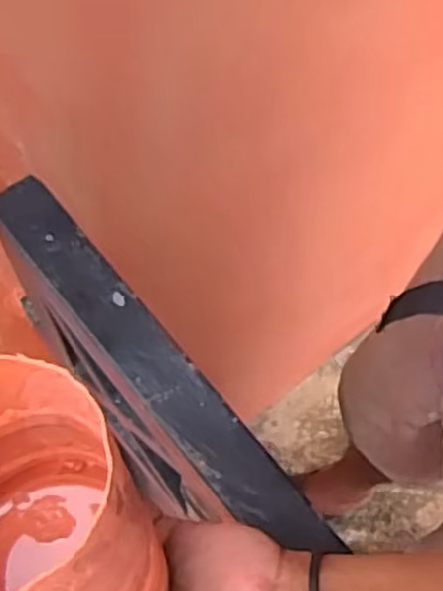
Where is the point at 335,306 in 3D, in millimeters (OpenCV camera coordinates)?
(186, 26, 1253)

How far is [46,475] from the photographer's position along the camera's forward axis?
0.302 meters

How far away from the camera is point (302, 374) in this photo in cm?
141.6

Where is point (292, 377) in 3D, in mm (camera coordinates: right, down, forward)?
(133, 158, 1401)

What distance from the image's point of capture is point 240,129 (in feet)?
2.328

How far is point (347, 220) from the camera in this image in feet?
3.499

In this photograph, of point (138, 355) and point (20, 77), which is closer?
point (138, 355)

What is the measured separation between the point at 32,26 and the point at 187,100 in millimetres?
168

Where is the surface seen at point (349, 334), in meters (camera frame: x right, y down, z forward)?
(0.233, 0.078, 1.388)

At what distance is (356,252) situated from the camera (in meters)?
1.161

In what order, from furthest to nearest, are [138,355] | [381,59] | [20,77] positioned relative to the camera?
[381,59], [20,77], [138,355]

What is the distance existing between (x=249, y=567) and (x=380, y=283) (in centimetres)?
105.3

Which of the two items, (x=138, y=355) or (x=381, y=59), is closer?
(x=138, y=355)

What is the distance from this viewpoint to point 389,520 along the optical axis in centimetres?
129.9

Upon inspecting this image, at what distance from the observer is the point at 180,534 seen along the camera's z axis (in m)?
0.324

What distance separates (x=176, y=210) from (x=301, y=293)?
453 mm

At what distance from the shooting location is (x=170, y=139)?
0.646 metres

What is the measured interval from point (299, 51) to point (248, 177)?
0.128m

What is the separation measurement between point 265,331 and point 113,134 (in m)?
0.609

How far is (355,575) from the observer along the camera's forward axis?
0.299 meters

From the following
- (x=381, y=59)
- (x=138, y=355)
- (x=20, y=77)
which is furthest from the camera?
(x=381, y=59)

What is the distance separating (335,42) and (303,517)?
1.613 ft
